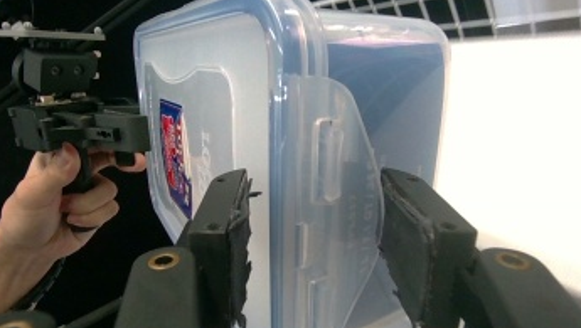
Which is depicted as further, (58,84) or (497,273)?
(58,84)

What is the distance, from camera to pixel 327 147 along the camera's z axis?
8.9 centimetres

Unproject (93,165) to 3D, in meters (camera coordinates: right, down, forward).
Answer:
(-0.165, 0.002, 0.302)

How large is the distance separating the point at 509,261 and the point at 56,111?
0.978 feet

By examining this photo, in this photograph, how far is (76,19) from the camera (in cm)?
99.7

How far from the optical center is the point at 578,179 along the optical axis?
36.5 cm

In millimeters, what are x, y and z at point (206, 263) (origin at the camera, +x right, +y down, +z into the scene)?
(-16, 19, 70)

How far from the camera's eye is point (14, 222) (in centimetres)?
28.2

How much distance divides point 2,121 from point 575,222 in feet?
4.041

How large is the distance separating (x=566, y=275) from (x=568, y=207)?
0.257 ft

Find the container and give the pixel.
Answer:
(221, 69)

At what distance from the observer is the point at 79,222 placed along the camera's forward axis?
0.301 m

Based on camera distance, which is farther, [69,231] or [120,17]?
[120,17]

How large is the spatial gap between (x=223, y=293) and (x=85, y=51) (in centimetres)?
30.2

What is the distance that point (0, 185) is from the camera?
3.285ft

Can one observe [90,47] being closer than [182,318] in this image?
No

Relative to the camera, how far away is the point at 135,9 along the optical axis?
1.030 metres

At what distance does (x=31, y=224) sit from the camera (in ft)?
0.932
